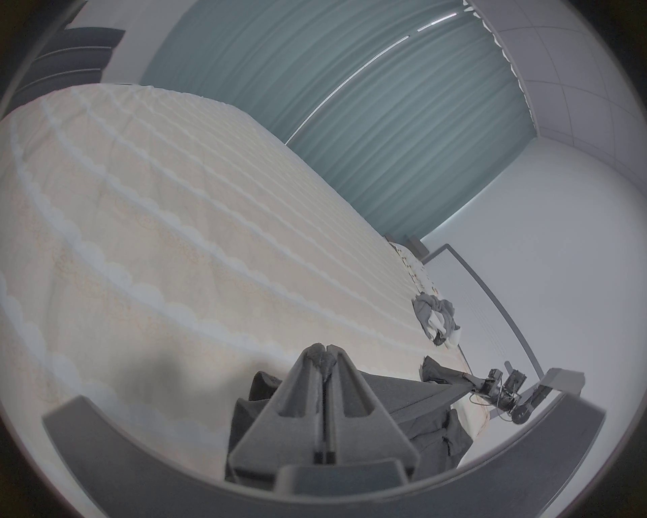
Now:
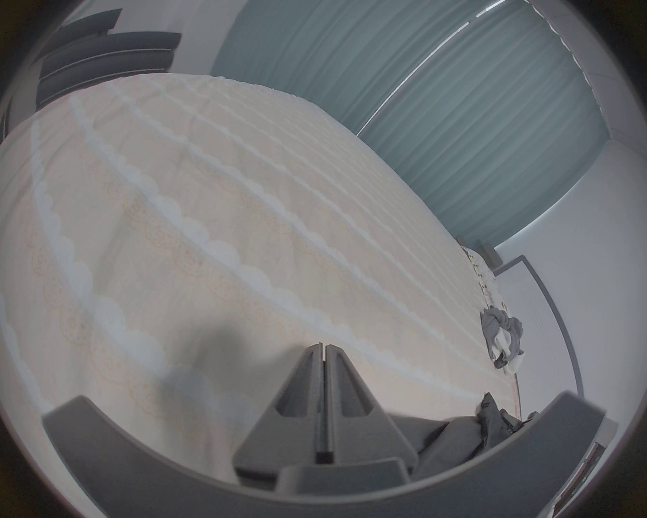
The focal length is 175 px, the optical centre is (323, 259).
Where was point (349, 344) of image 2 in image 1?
[278, 357]
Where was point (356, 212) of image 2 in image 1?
[277, 229]
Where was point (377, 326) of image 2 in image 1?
[304, 335]
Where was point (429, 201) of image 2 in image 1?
[357, 203]
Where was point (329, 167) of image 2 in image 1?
[250, 183]
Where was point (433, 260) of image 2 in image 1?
[359, 261]
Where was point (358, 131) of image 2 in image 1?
[287, 138]
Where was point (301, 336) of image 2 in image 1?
[231, 359]
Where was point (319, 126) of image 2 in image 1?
[245, 137]
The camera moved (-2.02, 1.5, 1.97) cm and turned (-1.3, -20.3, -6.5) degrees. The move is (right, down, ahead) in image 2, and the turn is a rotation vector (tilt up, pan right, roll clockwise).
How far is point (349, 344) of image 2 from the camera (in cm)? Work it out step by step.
Match in image 1: (278, 357)
Lens distortion: too large to triangulate
Depth ≈ 14.1 cm
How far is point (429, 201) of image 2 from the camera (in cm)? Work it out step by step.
Match in image 1: (357, 203)
Lens distortion: too large to triangulate
Depth ≈ 131.2 cm
